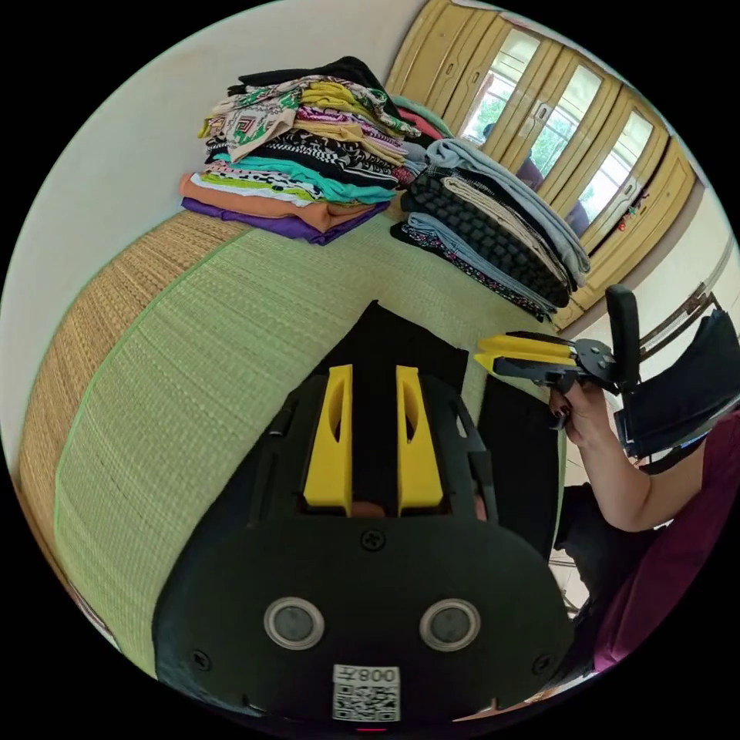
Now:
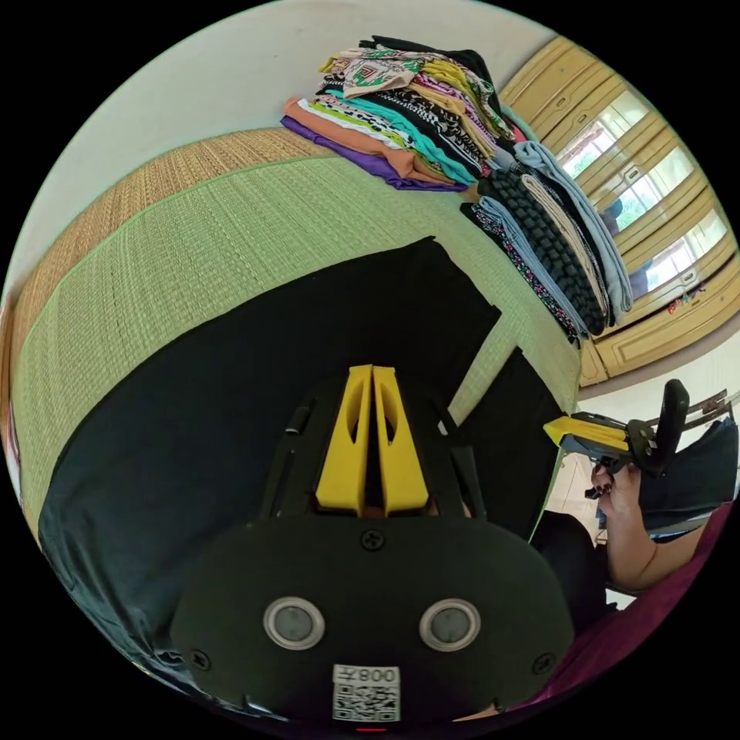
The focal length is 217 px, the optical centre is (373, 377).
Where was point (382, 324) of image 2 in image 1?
[365, 427]
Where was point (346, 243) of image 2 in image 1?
[297, 349]
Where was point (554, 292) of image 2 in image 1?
[510, 284]
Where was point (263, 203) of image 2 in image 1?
[199, 333]
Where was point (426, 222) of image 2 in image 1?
[364, 274]
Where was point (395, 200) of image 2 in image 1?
[324, 262]
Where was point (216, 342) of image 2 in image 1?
[237, 512]
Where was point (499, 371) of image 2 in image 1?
[483, 407]
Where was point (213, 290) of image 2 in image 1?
[205, 462]
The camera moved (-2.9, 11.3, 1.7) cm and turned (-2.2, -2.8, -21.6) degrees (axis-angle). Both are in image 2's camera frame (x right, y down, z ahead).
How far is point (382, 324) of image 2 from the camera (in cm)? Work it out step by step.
Match in image 1: (365, 427)
Lens distortion: small
With the camera's turn undone = (365, 427) rotated by (2.2, 2.8, 21.6) degrees = (359, 414)
Disparity in y = 414 - 324 = 90 px
Pixels from centre = 414 - 377 = 37 px
Depth = (focal length * move down - pixels from centre * move ahead) / disparity = (217 * 11.3 - 37 * 1.7) / 90 = (2452.1 - 62.9) / 90 = 2389.2 / 90 = 26.5 cm
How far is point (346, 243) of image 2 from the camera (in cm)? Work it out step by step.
Match in image 1: (297, 349)
Lens distortion: too large to triangulate
Depth ~ 28.3 cm
